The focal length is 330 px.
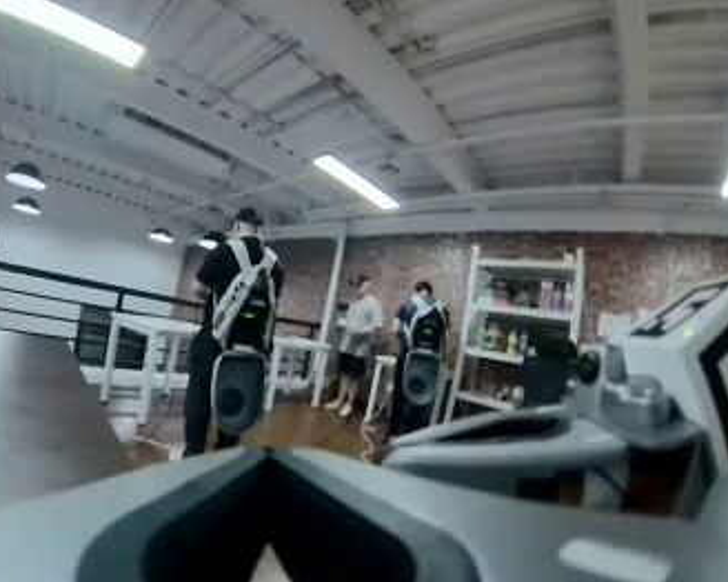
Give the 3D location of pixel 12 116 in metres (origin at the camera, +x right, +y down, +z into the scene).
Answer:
(-3.998, -2.203, 2.268)

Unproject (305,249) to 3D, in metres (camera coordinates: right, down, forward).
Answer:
(-0.894, -0.646, 5.150)

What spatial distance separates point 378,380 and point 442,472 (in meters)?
3.695

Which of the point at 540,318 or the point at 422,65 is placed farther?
the point at 540,318

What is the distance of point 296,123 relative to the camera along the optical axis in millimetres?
3140

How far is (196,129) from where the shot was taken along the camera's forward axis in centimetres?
277.5

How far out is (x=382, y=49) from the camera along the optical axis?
6.774ft

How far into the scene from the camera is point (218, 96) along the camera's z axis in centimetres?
266.3

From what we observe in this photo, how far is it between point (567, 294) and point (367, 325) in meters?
2.043

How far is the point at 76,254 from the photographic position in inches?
152.98

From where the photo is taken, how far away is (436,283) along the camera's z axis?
4.052m

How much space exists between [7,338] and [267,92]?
2776 millimetres

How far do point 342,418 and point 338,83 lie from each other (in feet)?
10.414

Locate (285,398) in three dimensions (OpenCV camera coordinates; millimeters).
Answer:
(-850, 1235, 3630)

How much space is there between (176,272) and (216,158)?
260.3cm

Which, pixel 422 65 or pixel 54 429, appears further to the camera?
pixel 422 65

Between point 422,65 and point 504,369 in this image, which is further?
point 504,369

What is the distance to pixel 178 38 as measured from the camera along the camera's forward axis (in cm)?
189.3

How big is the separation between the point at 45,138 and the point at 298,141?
10.575 ft

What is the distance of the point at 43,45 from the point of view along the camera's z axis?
149.0 cm

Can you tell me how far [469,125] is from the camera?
2.907m
